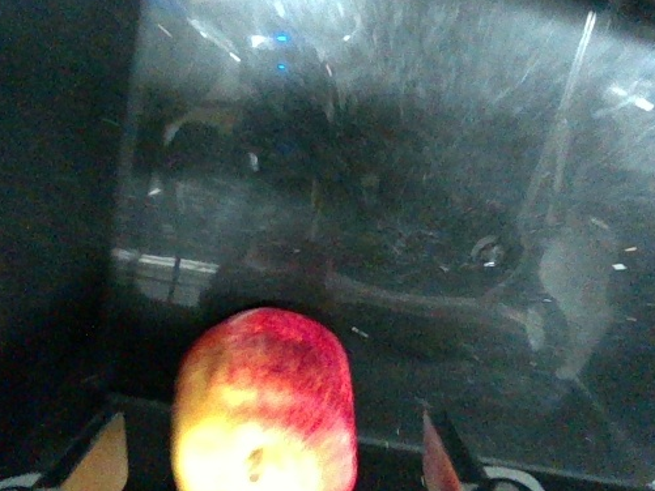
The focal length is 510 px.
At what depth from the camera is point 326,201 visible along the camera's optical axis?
0.20 metres

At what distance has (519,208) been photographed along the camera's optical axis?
202 mm

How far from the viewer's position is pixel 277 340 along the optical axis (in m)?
0.19

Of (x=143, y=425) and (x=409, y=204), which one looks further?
(x=143, y=425)

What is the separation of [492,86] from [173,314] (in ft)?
0.51

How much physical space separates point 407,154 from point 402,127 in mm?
11

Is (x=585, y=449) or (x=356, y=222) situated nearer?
(x=356, y=222)

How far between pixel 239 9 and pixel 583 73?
0.402 ft

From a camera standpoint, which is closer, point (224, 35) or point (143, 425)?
point (224, 35)

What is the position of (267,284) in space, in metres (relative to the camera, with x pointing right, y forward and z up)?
(-0.025, 0.209, -0.016)

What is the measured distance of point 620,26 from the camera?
175mm

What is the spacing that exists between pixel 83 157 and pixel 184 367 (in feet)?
0.29

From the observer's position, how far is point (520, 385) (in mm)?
240

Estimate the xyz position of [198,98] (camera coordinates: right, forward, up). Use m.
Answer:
(-0.046, 0.176, 0.052)

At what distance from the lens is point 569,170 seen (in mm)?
196

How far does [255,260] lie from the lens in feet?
0.67

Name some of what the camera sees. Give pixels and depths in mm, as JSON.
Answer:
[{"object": "box floor", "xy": [409, 171], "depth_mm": 193}, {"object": "red-and-yellow apple", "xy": [266, 421], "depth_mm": 171}]

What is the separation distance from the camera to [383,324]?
22.2 centimetres
